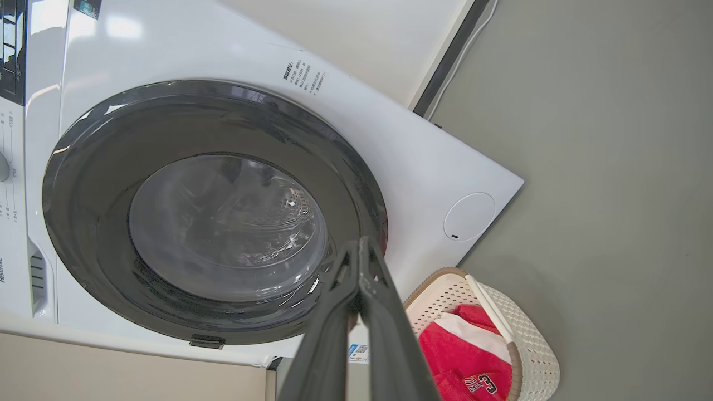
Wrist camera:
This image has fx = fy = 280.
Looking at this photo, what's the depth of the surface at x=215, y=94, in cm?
Depth: 30 centimetres.
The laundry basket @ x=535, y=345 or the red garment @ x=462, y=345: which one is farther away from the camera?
It's the red garment.
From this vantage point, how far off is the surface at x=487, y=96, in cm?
About 66 centimetres from the camera.
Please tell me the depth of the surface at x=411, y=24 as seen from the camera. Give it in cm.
About 67 centimetres.
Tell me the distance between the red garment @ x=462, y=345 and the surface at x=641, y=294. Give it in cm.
I'd say 26 centimetres.
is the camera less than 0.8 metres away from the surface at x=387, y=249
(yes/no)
Yes
